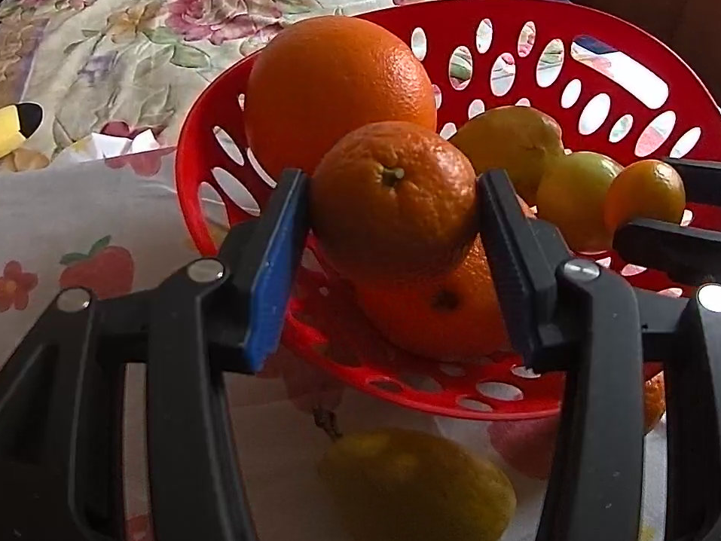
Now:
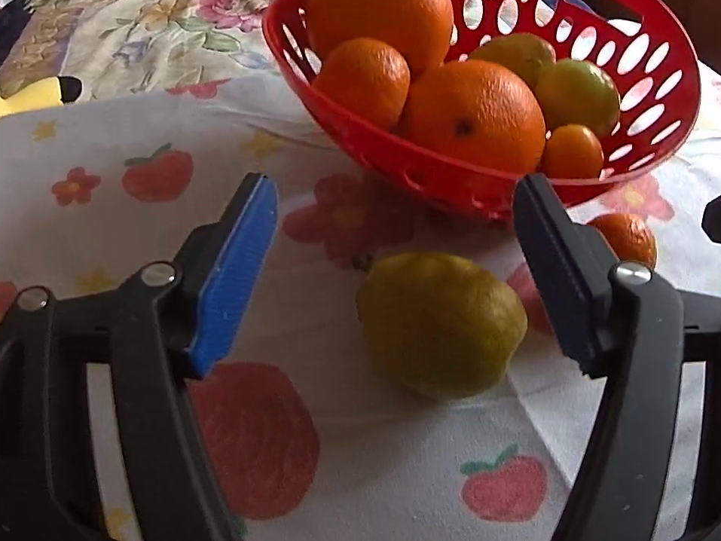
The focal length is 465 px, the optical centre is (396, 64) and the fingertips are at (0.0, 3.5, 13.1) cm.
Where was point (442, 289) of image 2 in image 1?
[420, 491]
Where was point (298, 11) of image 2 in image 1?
[237, 100]
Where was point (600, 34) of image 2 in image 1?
[615, 99]
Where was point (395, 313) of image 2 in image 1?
[368, 512]
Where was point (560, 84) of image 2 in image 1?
[570, 190]
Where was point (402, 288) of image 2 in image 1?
[373, 482]
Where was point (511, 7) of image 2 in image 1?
[507, 63]
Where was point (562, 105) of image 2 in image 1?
[570, 215]
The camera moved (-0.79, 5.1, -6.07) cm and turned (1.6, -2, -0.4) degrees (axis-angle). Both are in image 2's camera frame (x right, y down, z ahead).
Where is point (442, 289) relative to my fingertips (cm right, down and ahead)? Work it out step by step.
Same point in image 1: (420, 491)
Lens distortion: too large to triangulate
Estimated depth ~ 15.1 cm
Right of the camera ~ 1.6 cm
Down from the camera ~ 8.0 cm
Offset = (right, down, depth) - fingertips = (1.6, 8.0, 15.1) - (0.0, 3.5, 13.1) = (1.6, 4.5, 2.0) cm
Would the fingertips close on that exact spot? no
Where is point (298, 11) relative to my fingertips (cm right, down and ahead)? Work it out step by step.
Same point in image 1: (237, 100)
Lens distortion: small
With the camera's turn undone = (237, 100) rotated by (-1.6, 2, 0.4) degrees = (254, 112)
Disparity in y = 112 - 11 = 101 px
Pixels from centre = 112 - 64 = 48 px
Depth = (focal length * move down - pixels from centre * move ahead) / disparity = (465 * 5.1 - 48 * (-6.07)) / 101 = (2371.5 - (-291.36)) / 101 = 2662.86 / 101 = 26.4 cm
Right of the camera ~ -5.7 cm
Down from the camera ~ -3.0 cm
Offset = (right, down, depth) - fingertips = (-5.7, -3.0, 26.4) - (0.0, 3.5, 13.1) = (-5.7, -6.5, 13.3) cm
Would the fingertips close on that exact spot? no
